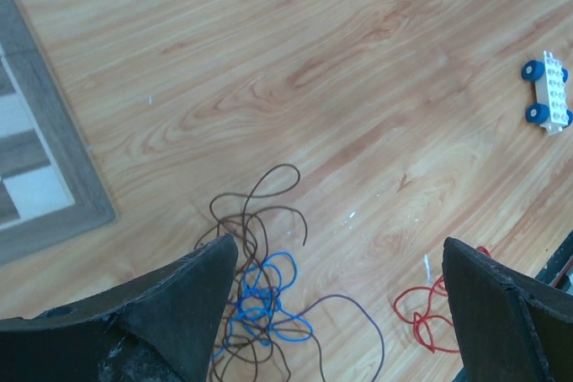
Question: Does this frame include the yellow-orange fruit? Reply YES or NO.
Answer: NO

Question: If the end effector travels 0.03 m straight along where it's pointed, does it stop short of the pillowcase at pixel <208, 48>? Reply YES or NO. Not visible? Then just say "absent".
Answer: absent

